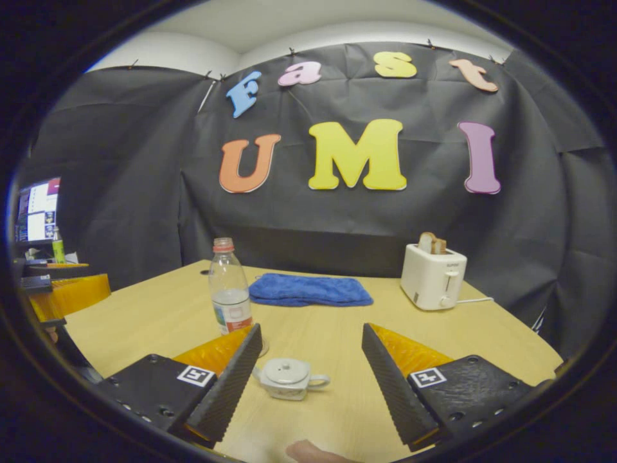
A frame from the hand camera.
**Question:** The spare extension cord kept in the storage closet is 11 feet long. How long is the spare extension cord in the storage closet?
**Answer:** 11 feet

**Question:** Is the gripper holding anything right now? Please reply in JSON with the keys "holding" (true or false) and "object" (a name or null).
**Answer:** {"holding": false, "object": null}

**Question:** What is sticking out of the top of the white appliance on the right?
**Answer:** Slices of bread

**Question:** Any idea how far the small white teapot at (288, 378) is from the bottle at (229, 289)?
**Answer:** Around 15.4 cm, point to point.

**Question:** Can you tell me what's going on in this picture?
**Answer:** A gripper with two open jaws faces a wooden table with various household items on it, in front of a black backdrop decorated with colorful letters.

